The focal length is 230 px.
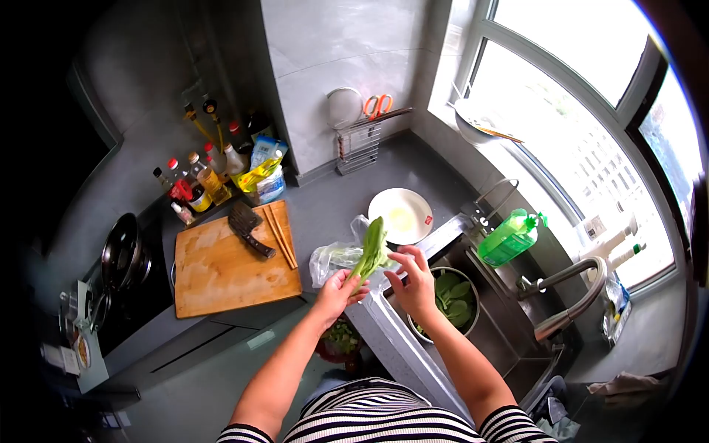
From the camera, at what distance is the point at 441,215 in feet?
2.486

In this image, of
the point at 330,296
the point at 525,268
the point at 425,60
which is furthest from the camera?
the point at 525,268

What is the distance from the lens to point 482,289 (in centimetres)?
75.1

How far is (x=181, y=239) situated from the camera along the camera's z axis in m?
0.663

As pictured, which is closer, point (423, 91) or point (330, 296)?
point (330, 296)

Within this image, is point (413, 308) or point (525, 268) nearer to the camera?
point (413, 308)

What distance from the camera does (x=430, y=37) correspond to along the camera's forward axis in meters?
0.496

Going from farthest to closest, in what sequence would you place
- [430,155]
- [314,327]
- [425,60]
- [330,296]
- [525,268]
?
[430,155], [525,268], [425,60], [330,296], [314,327]

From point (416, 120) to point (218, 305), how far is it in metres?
0.963

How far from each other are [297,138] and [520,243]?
71.0 cm

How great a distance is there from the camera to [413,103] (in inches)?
30.11

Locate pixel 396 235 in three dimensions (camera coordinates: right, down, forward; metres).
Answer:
(0.112, 0.019, 0.752)

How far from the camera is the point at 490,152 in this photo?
0.650 m

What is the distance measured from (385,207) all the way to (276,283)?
1.345 feet

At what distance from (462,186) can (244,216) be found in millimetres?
805

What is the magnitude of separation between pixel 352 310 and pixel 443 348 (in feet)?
1.026

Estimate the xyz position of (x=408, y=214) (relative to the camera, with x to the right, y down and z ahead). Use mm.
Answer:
(148, -49, 732)

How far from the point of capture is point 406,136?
0.928 m

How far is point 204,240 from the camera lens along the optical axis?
2.160 ft

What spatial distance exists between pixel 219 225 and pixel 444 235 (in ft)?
2.542

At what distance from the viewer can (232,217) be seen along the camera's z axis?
2.311 ft

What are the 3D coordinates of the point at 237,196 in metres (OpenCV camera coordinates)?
(-0.461, -0.122, 0.746)
